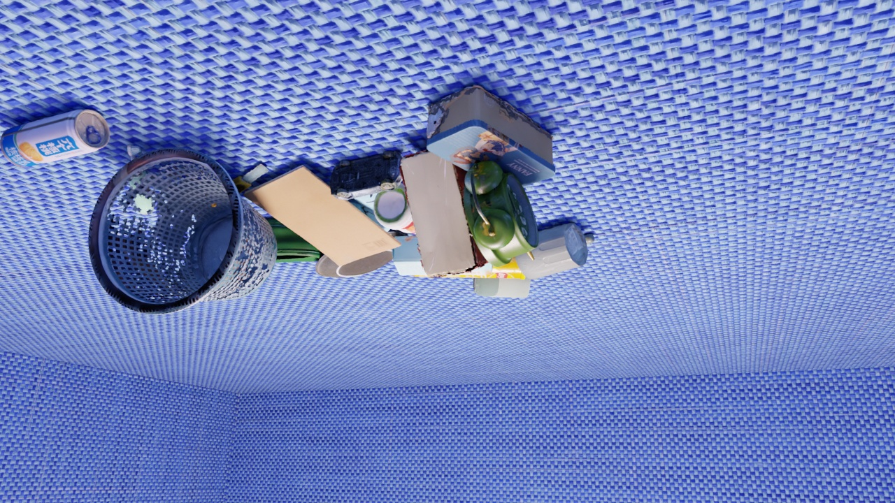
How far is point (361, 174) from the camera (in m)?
0.884
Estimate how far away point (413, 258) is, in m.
1.100
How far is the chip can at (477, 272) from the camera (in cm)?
120.8
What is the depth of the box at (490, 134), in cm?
80.0
